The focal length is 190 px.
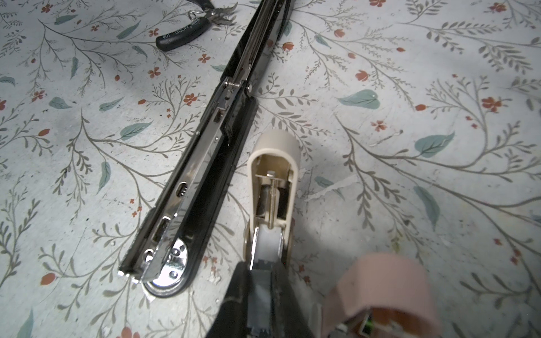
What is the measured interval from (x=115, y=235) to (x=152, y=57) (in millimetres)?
175

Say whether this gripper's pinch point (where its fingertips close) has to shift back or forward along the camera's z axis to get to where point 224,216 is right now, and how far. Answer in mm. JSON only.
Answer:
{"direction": "forward", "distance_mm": 44}

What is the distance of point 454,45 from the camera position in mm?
172

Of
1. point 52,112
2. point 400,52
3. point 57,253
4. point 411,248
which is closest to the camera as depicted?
point 411,248

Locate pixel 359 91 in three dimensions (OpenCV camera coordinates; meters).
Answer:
(0.086, -0.060, 0.165)

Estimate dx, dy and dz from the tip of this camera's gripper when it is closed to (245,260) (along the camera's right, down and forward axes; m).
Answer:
(-0.007, 0.001, 0.015)

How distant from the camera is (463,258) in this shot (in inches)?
4.51

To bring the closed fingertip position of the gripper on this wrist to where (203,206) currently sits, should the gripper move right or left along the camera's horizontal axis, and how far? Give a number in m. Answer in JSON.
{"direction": "left", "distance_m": 0.039}

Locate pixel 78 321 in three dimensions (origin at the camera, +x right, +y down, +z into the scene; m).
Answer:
(-0.120, 0.097, 0.125)

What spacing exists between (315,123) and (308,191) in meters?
0.06

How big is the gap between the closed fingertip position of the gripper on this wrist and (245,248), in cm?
1.9

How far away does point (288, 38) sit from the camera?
0.20 meters

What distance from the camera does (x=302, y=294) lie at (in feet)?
0.38

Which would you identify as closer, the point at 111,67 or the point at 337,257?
the point at 337,257

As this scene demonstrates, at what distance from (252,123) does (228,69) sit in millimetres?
44

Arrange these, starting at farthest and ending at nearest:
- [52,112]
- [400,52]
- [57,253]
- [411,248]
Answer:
[52,112] → [400,52] → [57,253] → [411,248]

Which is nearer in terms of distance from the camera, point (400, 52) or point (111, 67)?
point (400, 52)

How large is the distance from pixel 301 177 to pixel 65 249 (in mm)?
185

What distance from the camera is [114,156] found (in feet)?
0.55

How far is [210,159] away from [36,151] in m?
0.19

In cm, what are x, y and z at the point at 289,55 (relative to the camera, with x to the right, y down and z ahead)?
(2.9, -10.1, 18.9)

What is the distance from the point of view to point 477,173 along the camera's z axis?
0.13m

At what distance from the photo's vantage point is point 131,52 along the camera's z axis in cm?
21.7

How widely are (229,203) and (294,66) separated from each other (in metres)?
0.14

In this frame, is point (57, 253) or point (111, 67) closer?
point (57, 253)

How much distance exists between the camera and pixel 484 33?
6.80 inches

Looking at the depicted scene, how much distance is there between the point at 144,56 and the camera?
8.35 inches
